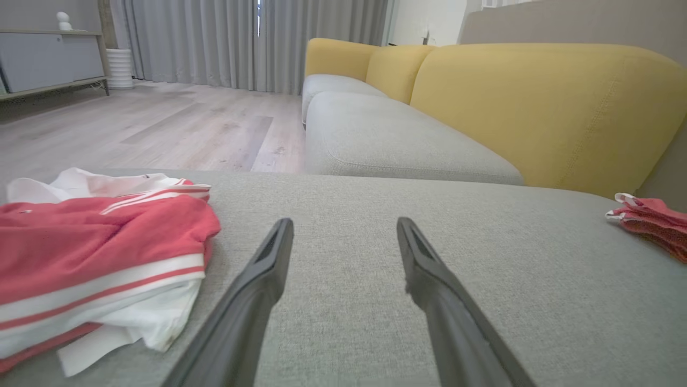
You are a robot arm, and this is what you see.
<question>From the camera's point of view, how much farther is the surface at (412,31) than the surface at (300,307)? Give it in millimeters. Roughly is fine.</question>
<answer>2180 mm</answer>
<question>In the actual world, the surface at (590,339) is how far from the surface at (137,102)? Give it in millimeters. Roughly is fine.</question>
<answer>2886 mm</answer>
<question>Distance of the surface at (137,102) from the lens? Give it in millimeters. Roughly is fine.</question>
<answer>2128 mm</answer>
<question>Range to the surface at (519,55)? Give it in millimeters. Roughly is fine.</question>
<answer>821 mm</answer>
